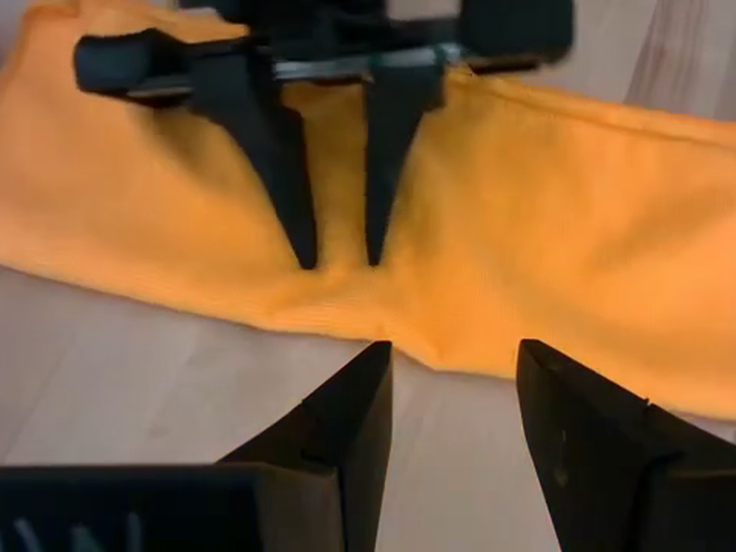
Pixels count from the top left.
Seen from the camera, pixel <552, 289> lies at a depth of 219 millimetres.
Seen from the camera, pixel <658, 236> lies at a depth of 226 millimetres.
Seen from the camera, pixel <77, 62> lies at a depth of 204 millimetres.
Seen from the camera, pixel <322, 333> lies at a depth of 212 millimetres.
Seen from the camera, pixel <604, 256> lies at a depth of 223 millimetres.
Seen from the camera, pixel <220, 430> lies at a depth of 204 millimetres.
